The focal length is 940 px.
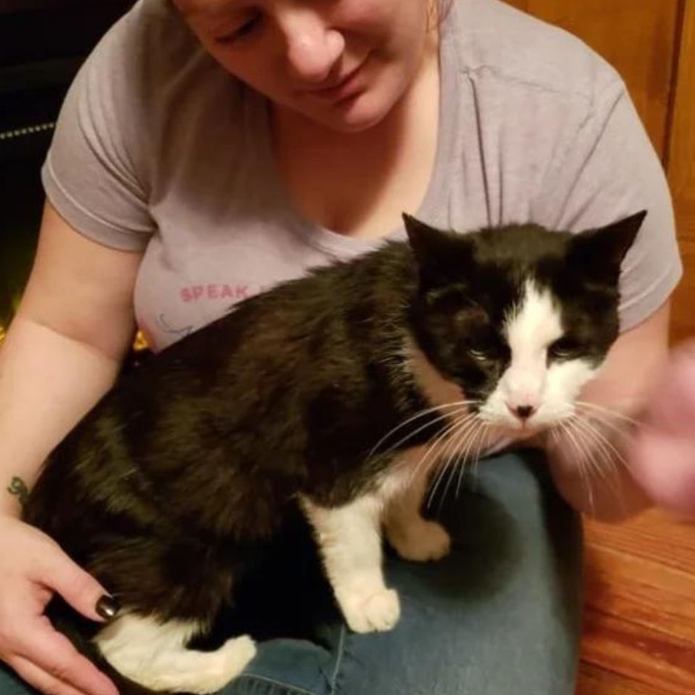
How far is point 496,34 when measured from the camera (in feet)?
3.40

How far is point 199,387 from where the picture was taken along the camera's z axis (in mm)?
1018

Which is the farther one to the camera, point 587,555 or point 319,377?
point 587,555

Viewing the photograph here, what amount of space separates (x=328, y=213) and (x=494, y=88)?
0.23m

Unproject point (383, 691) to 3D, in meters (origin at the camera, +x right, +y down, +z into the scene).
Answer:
(0.04, 0.36, 0.97)

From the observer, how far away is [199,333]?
105 centimetres

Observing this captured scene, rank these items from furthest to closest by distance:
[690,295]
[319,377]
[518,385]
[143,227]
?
[690,295]
[143,227]
[319,377]
[518,385]

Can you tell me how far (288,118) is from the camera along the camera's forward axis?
1.09m

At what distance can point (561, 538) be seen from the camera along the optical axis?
1.18 m

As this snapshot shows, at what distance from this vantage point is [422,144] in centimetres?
106

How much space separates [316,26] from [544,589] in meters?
0.68

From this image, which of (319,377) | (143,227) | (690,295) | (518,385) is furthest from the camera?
(690,295)

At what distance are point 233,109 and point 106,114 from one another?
0.15 m

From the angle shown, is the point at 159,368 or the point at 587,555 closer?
the point at 159,368

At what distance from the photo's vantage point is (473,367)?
0.87m

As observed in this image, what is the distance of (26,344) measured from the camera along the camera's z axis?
3.85ft

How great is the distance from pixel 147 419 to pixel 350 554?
0.26m

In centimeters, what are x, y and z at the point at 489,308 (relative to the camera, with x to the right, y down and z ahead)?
(13, -4, 85)

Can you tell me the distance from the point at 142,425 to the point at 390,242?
0.33 meters

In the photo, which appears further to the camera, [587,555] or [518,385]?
[587,555]

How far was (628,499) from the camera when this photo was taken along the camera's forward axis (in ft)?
3.33

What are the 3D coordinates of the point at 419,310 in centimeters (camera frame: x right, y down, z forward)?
(7, -4, 91)

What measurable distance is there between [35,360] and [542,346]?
0.65 m
